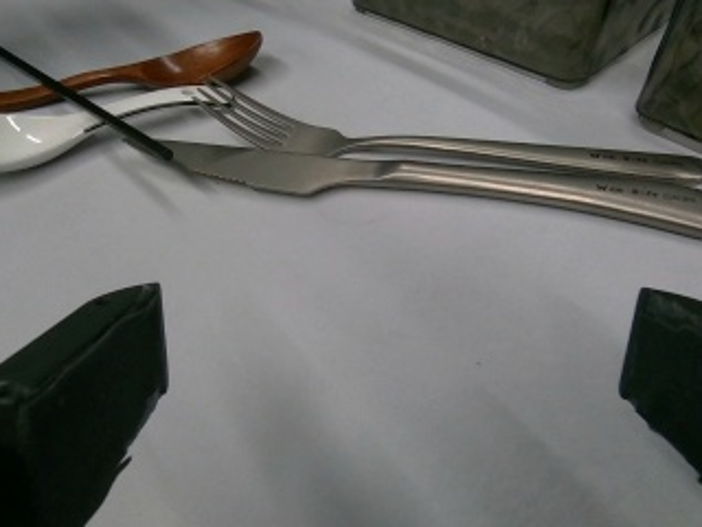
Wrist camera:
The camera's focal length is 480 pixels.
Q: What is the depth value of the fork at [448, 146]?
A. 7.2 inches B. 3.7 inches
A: A. 7.2 inches
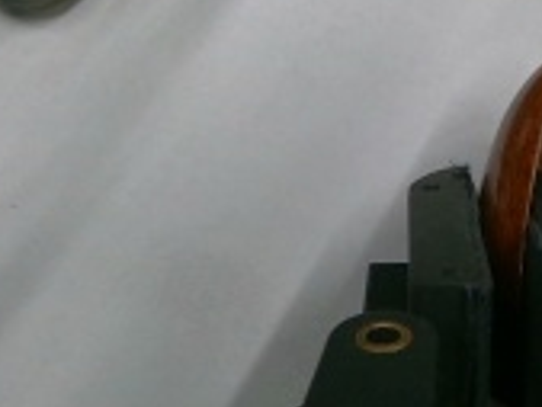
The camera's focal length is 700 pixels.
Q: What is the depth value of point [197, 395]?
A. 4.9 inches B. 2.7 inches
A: A. 4.9 inches
